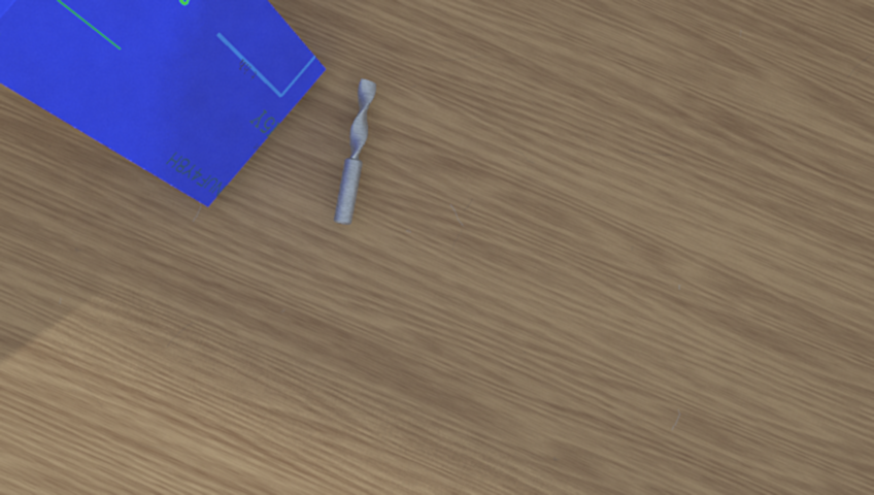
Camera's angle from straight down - 3°
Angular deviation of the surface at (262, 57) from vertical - 22°
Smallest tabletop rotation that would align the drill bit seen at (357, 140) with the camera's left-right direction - 80°
